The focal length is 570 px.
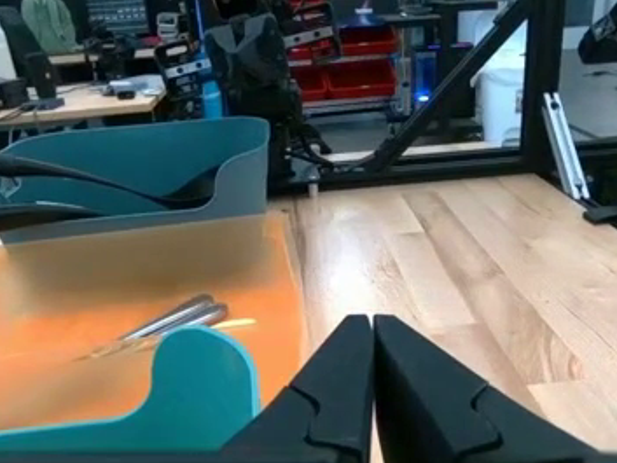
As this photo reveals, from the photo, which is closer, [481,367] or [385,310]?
[481,367]

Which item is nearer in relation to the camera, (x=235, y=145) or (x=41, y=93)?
(x=235, y=145)

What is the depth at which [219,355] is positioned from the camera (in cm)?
22.9

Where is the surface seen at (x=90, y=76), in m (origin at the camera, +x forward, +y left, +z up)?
(3.452, 1.316, 0.935)

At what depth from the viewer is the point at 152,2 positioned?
13.226 feet

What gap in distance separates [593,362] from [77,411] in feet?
1.104

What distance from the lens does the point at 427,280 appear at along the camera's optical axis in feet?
1.698

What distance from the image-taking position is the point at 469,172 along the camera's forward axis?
0.785 meters

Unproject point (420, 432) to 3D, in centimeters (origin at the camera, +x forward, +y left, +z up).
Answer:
(6.9, -1.4, -2.5)

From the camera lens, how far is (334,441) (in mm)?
60

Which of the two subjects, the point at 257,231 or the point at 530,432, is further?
the point at 257,231

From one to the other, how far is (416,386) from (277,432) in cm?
2.1

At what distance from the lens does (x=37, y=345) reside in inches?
18.17

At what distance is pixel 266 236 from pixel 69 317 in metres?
0.185

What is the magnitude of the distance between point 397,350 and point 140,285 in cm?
44.6

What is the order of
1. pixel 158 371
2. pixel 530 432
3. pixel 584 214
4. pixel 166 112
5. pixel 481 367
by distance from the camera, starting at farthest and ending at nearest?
pixel 166 112 → pixel 584 214 → pixel 481 367 → pixel 158 371 → pixel 530 432

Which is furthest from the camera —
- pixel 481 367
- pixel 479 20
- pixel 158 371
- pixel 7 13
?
pixel 479 20

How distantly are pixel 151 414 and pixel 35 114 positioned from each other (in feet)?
6.819

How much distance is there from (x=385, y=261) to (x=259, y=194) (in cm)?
14.0

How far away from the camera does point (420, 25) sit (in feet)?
12.240

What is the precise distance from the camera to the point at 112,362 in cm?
31.2

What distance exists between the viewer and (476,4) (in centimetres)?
366.0

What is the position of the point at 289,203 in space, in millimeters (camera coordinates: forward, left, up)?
(739, 25, 36)
